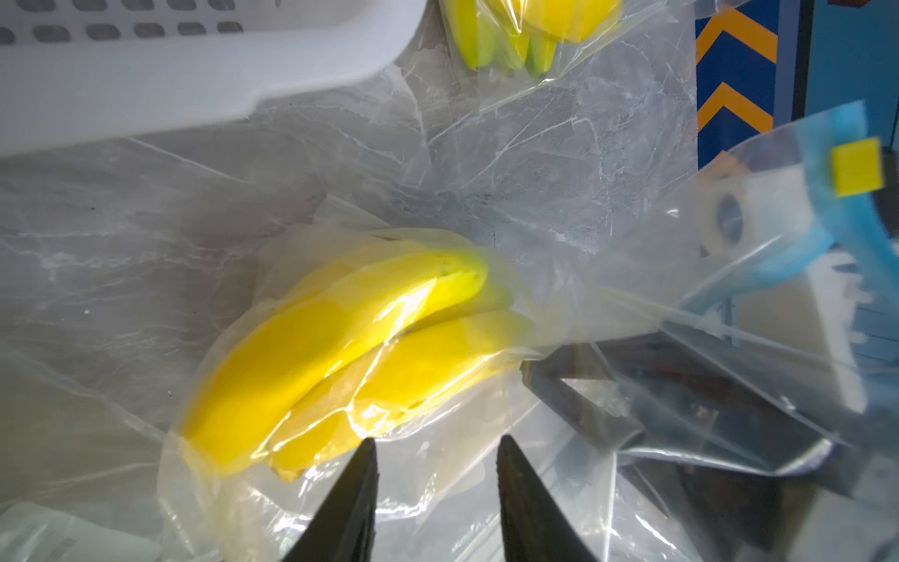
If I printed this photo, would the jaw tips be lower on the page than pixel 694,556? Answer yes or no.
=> no
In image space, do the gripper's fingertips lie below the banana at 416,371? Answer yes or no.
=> yes
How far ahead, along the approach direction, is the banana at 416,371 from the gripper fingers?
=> 0.045 metres
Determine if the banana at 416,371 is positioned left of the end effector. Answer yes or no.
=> yes
